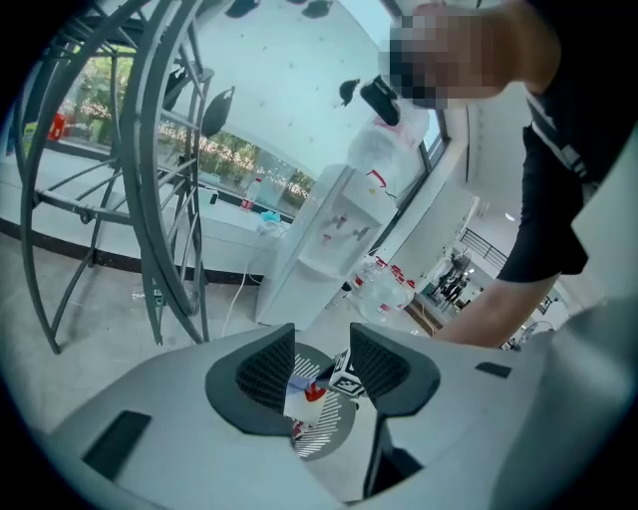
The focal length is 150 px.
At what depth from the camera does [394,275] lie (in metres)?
1.287

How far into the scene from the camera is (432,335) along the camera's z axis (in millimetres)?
1792

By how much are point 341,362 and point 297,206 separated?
112.4 cm

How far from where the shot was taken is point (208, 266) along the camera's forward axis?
2.286ft

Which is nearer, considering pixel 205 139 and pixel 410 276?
pixel 205 139

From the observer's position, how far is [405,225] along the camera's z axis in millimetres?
1849

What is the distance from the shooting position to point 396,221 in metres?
1.944

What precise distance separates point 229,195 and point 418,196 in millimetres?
2152

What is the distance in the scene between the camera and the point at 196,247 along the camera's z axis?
564mm

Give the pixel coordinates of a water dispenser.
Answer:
(320, 249)

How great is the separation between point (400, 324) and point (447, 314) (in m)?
2.051

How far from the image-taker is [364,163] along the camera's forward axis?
1.707ft

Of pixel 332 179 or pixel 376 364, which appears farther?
pixel 332 179

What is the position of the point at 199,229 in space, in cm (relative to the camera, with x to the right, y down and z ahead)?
(-54.2, -10.0, 55.2)

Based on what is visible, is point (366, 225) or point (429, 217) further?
point (429, 217)

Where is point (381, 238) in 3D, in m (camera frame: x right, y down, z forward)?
(0.845, -0.195, 2.053)

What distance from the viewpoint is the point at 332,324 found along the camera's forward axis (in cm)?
106.0

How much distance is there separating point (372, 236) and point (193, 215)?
2.491ft
